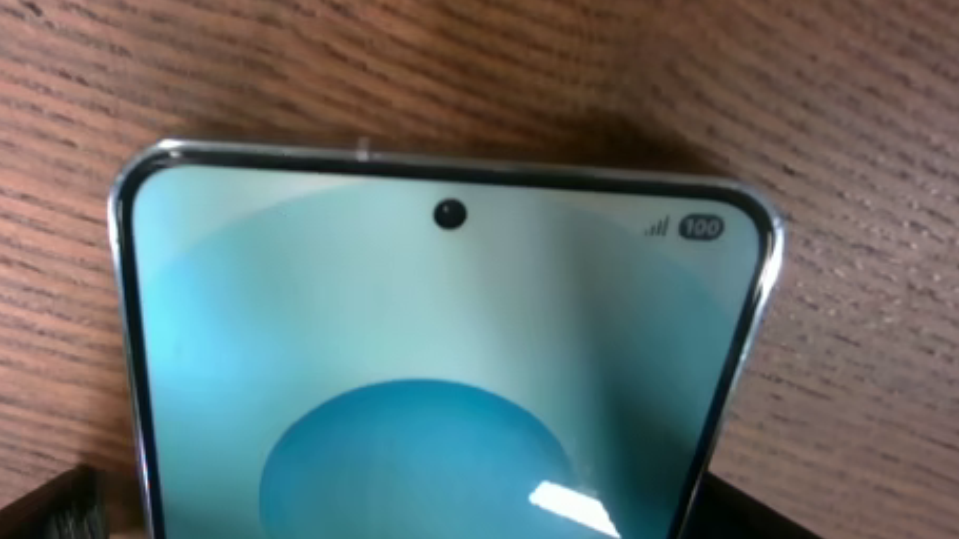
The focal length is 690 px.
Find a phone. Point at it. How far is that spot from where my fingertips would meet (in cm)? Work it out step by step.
Where the fingertips would meet: pixel (386, 504), depth ~ 9.5 cm
Phone: pixel (441, 335), depth ~ 7.2 cm
Forward = object depth - fingertip depth = 7.2 - 9.5 = -2.3 cm
Right of the fingertips ~ 0.6 cm
Down from the fingertips ~ -2.6 cm
Straight-line distance = sqrt(forward**2 + right**2 + down**2) = sqrt((-2.3)**2 + 0.6**2 + (-2.6)**2) = 3.5 cm
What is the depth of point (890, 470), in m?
0.096
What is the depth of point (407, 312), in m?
0.071
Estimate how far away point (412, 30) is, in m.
0.071
